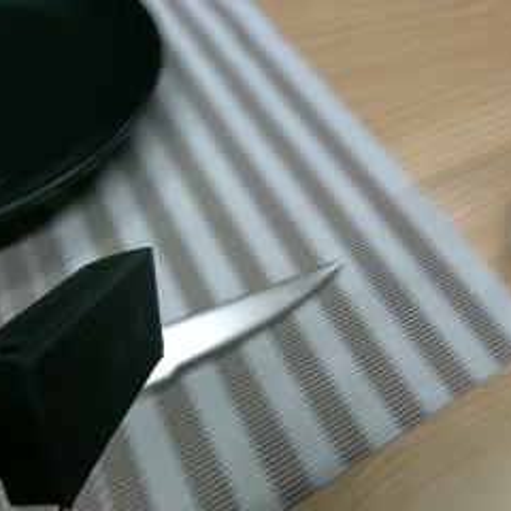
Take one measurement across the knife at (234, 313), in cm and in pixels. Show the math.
Real span: about 1.6 cm
Endpoints: (228, 300), (247, 336)
Span in pixels = sqrt((247 - 228)^2 + (336 - 300)^2) = 41 px
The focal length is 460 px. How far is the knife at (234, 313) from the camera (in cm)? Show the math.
Distance from the camera = focal length * real span / span in pixels = 460 * 1.6 / 41 = 18.0 cm
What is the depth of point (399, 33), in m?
0.290
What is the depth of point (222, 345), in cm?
16.8
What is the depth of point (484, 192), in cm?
21.9
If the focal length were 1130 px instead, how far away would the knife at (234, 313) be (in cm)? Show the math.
Distance from the camera = focal length * real span / span in pixels = 1130 * 1.6 / 41 = 44.1 cm
